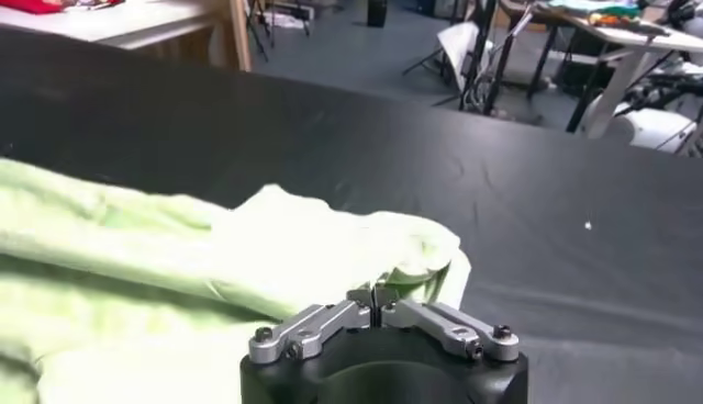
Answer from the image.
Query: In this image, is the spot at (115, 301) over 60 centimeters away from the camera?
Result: No.
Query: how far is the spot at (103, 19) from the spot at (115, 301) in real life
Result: 88.6 centimeters.
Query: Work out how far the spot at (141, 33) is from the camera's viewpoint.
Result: 84.7 centimeters.
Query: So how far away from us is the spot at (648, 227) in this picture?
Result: 34.7 centimeters.
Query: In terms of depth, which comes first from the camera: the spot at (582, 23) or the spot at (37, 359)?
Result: The spot at (37, 359).
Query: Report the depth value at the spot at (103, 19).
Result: 82.6 centimeters.
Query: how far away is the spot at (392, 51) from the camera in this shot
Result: 384.7 centimeters.
